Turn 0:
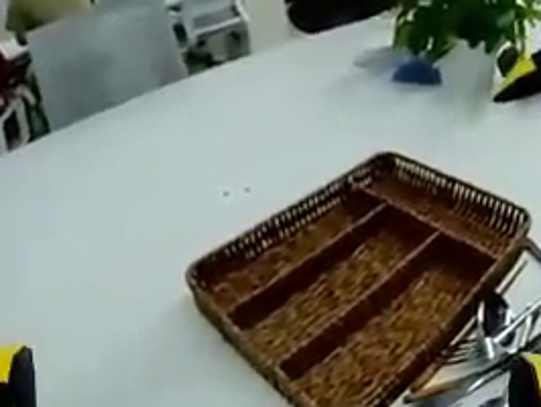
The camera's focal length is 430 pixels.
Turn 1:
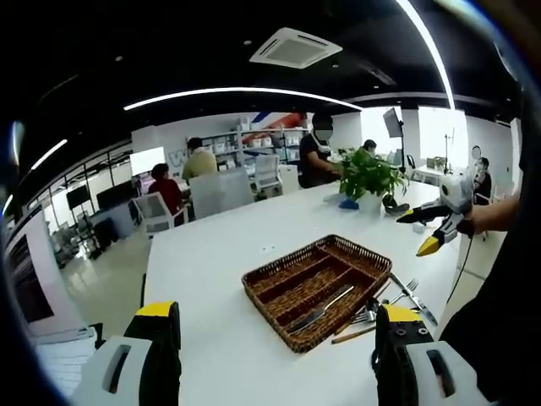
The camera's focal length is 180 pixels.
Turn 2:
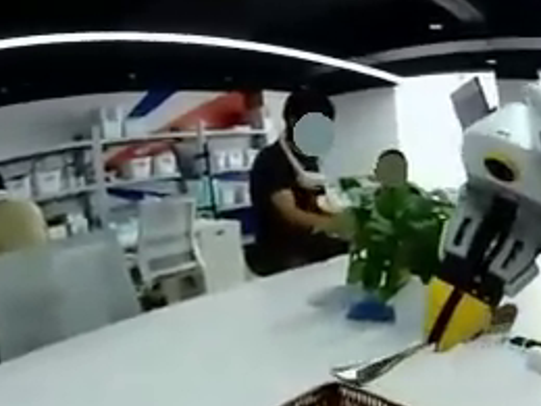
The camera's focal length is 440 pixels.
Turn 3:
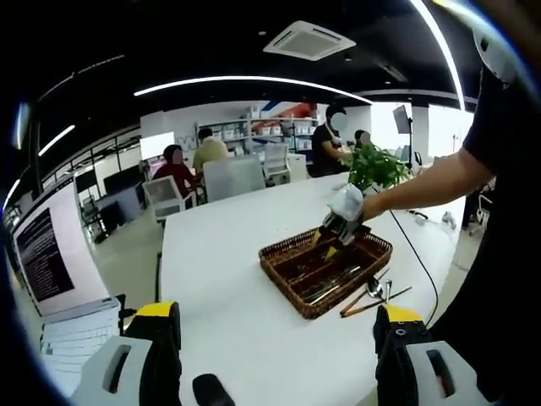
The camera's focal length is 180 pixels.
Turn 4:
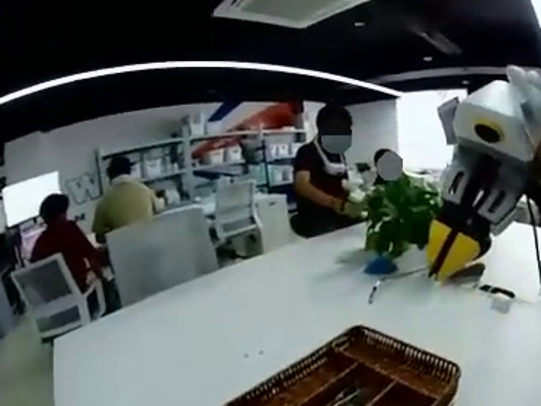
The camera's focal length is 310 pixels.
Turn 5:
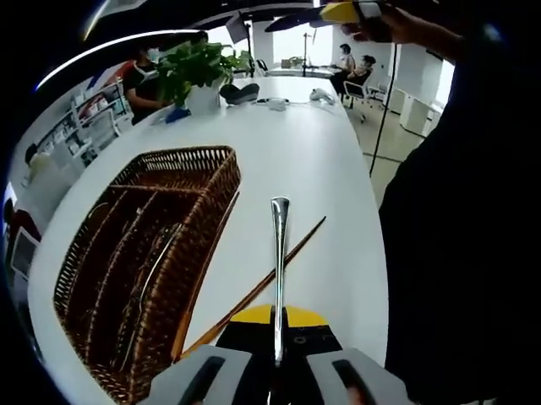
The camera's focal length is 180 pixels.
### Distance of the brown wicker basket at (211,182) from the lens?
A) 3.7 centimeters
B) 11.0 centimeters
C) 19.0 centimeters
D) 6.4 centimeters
C

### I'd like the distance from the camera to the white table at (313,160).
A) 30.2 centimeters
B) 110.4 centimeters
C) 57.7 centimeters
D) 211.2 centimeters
A

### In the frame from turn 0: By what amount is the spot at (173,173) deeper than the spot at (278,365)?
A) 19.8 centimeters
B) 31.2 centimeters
B

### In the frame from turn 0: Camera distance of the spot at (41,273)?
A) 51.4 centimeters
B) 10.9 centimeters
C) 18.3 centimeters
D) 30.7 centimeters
A

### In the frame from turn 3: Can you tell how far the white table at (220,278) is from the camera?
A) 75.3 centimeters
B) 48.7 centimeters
B

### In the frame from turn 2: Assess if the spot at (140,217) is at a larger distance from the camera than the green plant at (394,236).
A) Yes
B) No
A

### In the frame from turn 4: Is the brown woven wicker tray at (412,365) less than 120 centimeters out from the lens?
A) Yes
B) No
A

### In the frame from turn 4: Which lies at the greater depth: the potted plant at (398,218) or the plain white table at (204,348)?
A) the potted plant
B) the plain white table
A

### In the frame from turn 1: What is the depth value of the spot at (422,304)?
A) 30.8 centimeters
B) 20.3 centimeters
A

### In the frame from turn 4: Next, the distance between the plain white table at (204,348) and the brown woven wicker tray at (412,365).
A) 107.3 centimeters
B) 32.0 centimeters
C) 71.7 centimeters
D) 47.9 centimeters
D

